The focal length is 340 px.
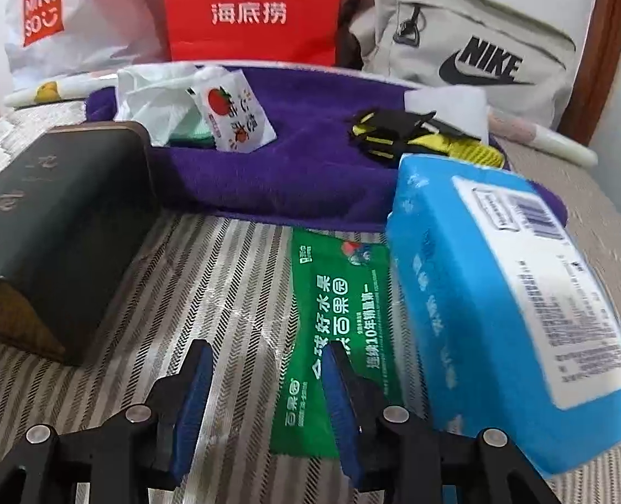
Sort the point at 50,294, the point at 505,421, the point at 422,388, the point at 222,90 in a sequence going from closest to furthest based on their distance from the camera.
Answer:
the point at 505,421 < the point at 50,294 < the point at 422,388 < the point at 222,90

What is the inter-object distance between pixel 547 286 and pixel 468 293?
0.038m

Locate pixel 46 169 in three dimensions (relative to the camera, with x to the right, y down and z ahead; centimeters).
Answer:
(-12.2, -4.0, 12.1)

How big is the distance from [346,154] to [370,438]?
21.3 centimetres

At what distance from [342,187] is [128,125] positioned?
0.408 feet

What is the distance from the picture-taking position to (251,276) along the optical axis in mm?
173

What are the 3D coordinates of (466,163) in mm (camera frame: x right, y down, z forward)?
(85, -48, 167)

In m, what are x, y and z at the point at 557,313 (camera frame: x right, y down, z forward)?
(0.091, 0.021, 0.099)

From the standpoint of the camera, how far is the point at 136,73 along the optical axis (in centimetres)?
20.5

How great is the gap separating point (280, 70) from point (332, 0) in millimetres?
131

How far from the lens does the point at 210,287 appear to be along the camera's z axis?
0.165 m

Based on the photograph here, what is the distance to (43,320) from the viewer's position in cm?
9.5

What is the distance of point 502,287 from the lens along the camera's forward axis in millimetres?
106

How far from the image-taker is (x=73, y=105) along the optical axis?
331 millimetres

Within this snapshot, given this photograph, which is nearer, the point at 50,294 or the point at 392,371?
the point at 50,294

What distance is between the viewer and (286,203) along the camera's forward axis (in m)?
0.194

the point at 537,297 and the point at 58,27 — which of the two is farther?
the point at 58,27

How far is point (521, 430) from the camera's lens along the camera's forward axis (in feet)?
0.234

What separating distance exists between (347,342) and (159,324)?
8.8 cm

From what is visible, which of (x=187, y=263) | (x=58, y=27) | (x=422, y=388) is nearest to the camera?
(x=422, y=388)

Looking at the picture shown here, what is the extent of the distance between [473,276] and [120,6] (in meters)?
0.479

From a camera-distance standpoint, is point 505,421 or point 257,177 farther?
point 257,177

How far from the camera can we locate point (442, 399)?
0.117 metres
